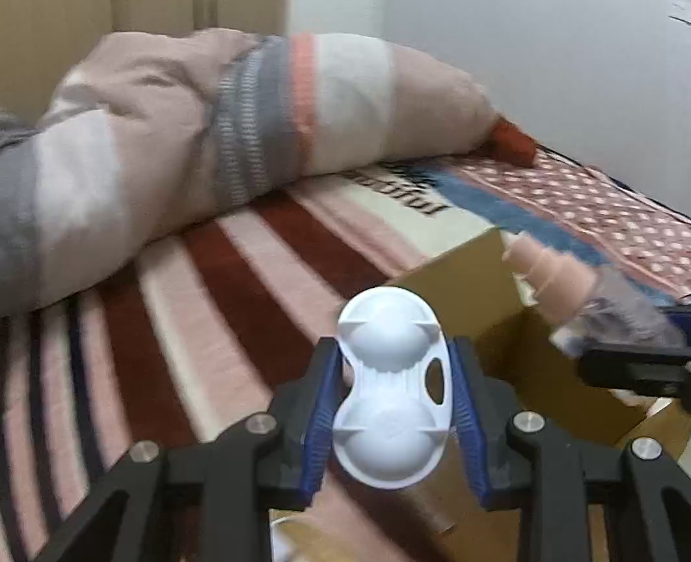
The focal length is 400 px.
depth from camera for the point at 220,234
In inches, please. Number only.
23.6

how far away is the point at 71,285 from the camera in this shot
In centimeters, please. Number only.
46.2

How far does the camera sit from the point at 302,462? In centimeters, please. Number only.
7.6

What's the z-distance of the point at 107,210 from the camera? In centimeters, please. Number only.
44.5

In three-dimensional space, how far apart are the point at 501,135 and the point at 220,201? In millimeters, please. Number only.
558

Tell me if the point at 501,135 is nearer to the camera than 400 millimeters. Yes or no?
no

